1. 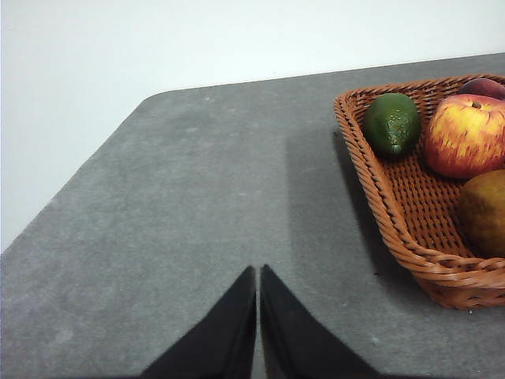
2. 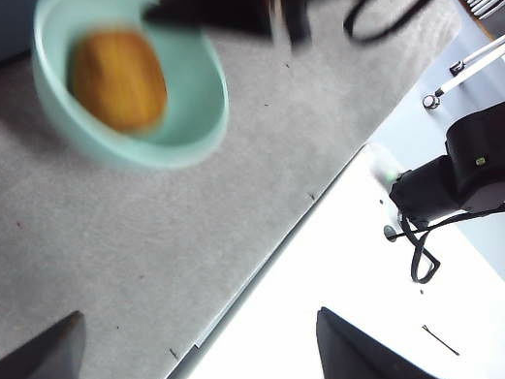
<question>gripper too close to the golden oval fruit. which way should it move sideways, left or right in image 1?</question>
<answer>left</answer>
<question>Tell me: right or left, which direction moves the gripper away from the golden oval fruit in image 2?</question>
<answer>right</answer>
